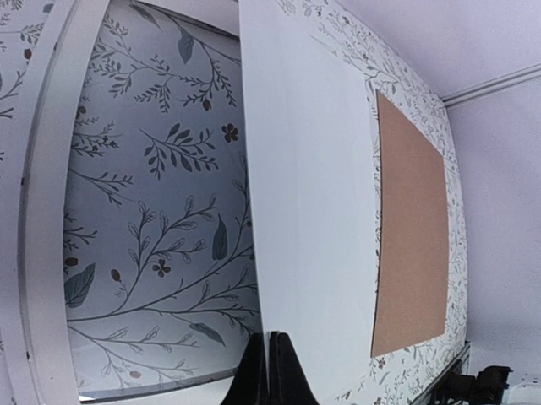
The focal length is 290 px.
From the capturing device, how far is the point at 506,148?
60.4 cm

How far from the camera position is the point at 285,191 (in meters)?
0.233

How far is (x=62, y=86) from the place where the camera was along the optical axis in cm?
15.5

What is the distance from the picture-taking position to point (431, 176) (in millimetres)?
517

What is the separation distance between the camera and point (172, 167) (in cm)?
20.4

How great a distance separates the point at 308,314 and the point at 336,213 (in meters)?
0.104

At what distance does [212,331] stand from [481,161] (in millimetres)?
817

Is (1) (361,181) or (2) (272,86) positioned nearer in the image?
(2) (272,86)

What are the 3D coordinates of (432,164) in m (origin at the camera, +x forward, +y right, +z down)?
(0.536, 0.345, -0.072)

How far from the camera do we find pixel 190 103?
220 mm

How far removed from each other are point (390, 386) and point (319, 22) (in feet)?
1.798

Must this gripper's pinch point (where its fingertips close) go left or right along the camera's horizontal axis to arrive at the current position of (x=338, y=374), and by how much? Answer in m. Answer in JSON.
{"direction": "right", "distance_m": 0.075}

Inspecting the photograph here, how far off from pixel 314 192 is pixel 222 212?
88 mm

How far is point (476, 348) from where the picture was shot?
590 millimetres

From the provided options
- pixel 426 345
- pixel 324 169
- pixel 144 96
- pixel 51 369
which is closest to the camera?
pixel 51 369

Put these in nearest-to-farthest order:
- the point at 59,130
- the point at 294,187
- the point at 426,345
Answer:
the point at 59,130 < the point at 294,187 < the point at 426,345

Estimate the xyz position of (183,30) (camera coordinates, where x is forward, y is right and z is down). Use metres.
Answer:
(0.225, -0.078, -0.154)

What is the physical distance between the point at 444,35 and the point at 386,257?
0.526 metres

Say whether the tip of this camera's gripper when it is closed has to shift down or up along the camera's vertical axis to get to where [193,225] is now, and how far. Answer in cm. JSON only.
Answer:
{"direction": "up", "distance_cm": 3.2}

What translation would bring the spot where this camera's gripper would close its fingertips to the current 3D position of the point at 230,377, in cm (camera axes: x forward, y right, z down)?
(10.1, -3.0, 8.9)

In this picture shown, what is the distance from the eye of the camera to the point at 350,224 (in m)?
0.301

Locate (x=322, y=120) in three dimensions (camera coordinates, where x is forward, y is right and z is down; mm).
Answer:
(297, 58, -84)

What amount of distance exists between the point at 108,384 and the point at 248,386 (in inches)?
6.05

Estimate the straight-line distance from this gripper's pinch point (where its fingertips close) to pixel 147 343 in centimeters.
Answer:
12.2

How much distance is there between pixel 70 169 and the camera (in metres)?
0.158
